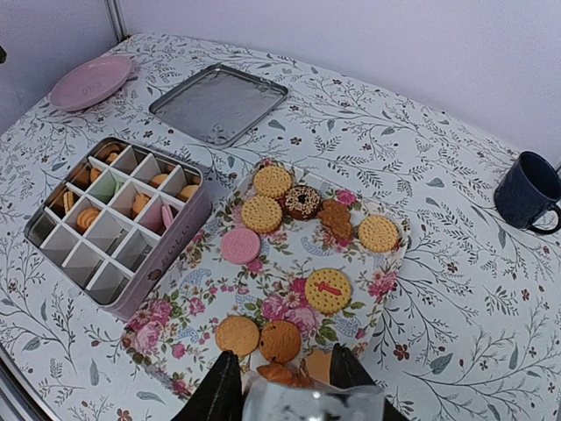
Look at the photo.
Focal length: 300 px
Should a planner that only sees the right half of the picture be able to grasp the dark mug?
yes
If the dark mug were nudged away from the picture's centre line, which way would it travel, left or right?
right
